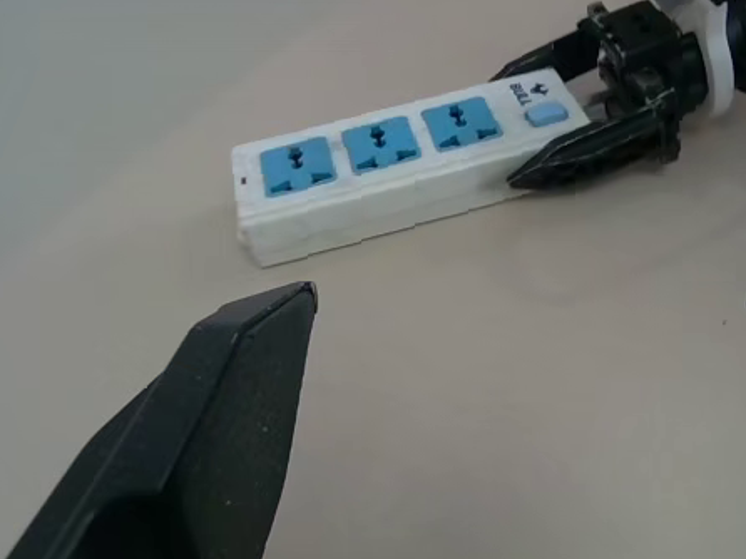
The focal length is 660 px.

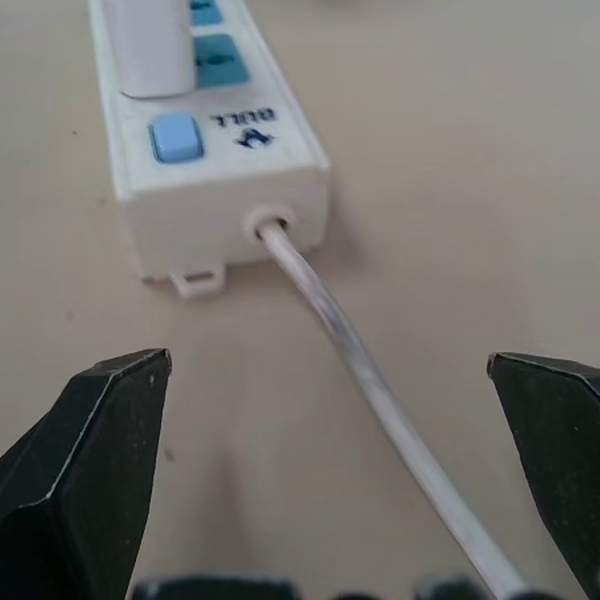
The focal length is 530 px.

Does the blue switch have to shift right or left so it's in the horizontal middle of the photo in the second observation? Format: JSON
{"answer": "right"}
